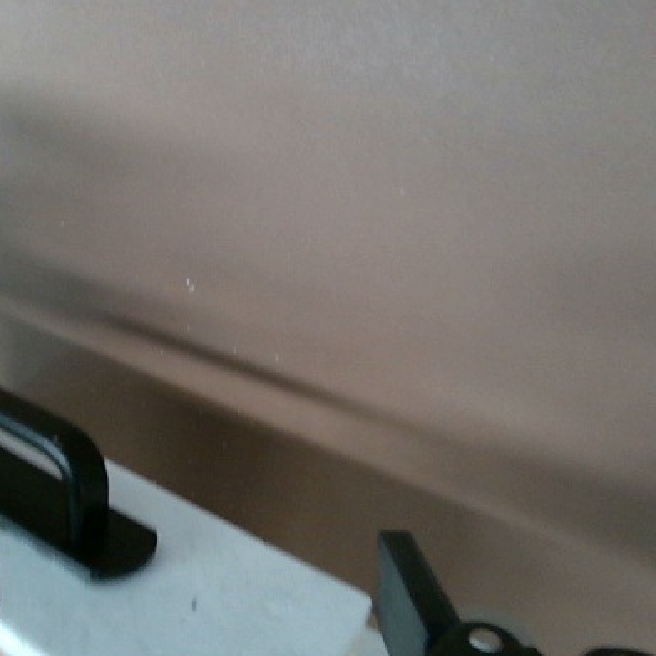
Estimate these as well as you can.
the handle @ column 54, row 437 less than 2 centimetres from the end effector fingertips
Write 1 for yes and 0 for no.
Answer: 0
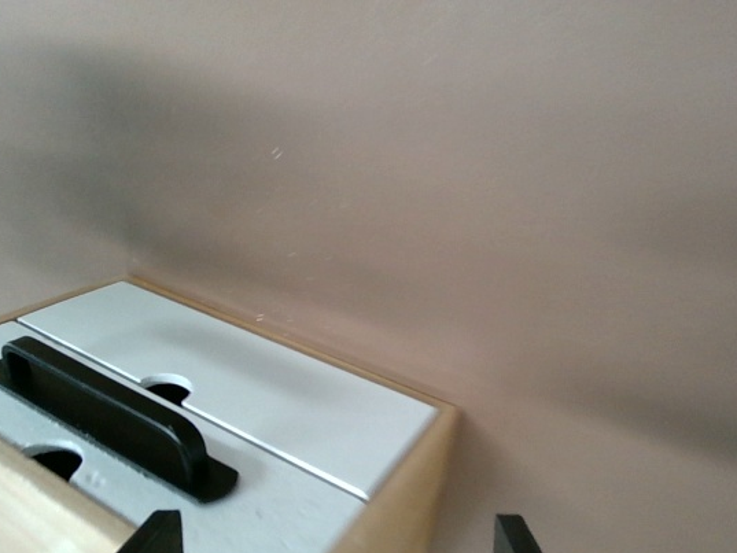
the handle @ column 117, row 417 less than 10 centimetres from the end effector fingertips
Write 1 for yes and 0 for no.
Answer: 0
